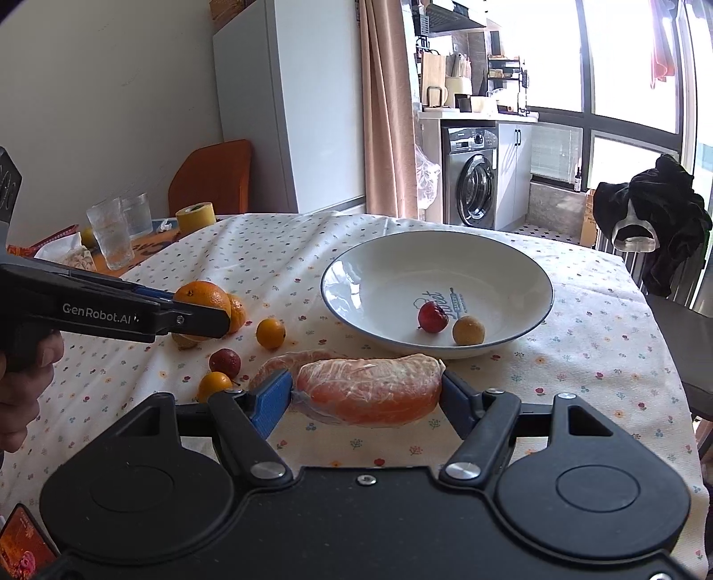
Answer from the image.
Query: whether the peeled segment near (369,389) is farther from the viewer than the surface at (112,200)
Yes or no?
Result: No
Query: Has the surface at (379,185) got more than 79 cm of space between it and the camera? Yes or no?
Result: Yes
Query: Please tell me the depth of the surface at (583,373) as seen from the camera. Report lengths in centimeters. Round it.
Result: About 21 cm
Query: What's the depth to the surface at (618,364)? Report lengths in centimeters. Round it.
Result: About 21 cm
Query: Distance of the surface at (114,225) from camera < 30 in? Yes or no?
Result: Yes
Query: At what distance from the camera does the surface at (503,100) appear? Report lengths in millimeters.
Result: About 2178 mm
